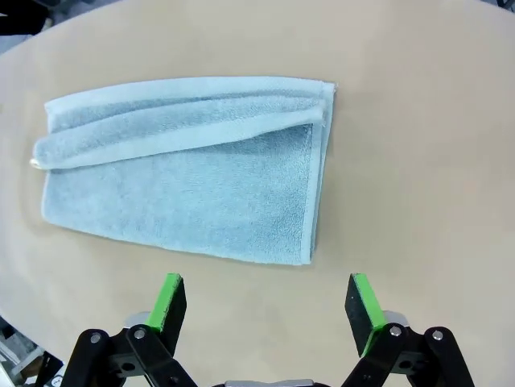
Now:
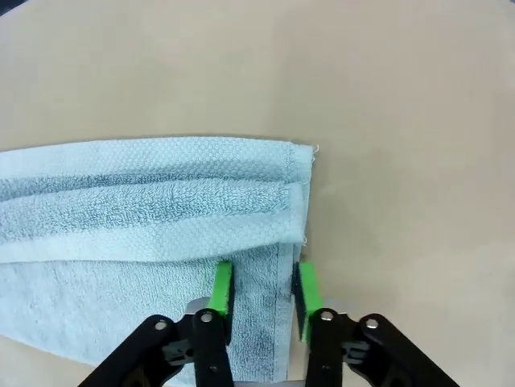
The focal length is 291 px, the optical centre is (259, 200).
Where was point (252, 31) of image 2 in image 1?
[302, 21]
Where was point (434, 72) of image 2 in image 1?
[412, 46]
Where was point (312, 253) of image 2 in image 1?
[334, 153]
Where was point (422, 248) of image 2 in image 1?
[410, 160]
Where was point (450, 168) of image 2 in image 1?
[426, 105]
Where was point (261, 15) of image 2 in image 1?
[307, 13]
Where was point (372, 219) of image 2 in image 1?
[372, 133]
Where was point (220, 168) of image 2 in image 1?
[280, 94]
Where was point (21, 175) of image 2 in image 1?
[140, 97]
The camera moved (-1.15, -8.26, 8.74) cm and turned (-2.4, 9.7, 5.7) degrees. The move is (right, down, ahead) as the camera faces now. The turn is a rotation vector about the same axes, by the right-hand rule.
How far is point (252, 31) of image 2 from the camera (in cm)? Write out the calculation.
Match in image 1: (302, 21)
Lens distortion: too large to triangulate
Depth by eye ≈ 12.5 cm
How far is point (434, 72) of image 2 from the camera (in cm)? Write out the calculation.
Match in image 1: (412, 46)
Lens distortion: too large to triangulate
Depth by eye ≈ 12.4 cm
